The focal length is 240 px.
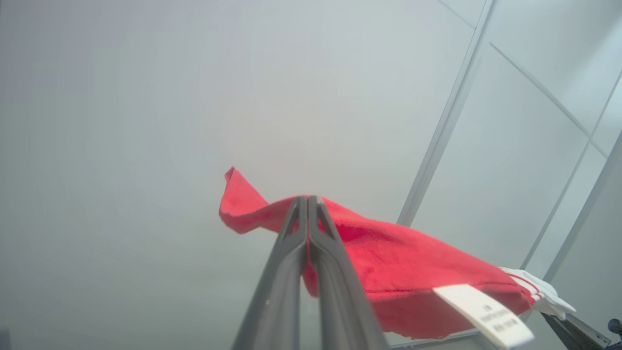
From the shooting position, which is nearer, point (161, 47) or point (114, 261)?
point (161, 47)

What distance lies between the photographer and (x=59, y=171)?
0.369 metres

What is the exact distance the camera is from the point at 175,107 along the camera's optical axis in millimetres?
395

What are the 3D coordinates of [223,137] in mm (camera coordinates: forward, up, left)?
(433, 90, 159)

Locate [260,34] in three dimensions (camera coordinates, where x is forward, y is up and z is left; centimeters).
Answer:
(40.1, 26.1, 8.5)

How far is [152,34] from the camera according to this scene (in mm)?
353

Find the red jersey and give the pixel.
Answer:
(389,262)

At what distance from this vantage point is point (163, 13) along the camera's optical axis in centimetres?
35.0

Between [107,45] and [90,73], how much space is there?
1.98 inches

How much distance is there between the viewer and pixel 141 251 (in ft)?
1.470

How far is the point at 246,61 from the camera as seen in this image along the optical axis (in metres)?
0.407

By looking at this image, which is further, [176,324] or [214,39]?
[176,324]

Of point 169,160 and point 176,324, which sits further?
point 176,324

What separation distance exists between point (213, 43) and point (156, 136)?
18.3cm

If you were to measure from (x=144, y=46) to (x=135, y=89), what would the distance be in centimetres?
6.8

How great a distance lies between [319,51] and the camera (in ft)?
1.435

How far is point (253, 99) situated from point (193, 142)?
0.131 metres

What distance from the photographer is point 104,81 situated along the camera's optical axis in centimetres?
35.3
